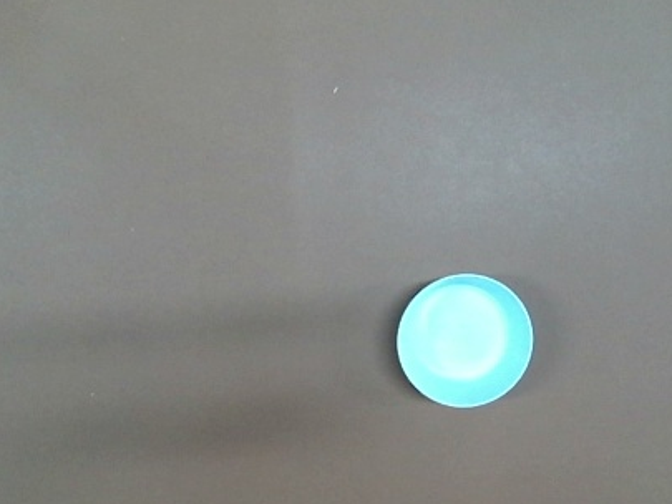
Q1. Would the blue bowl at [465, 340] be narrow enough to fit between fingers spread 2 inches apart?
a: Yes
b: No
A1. b

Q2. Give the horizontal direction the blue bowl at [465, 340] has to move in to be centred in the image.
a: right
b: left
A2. b

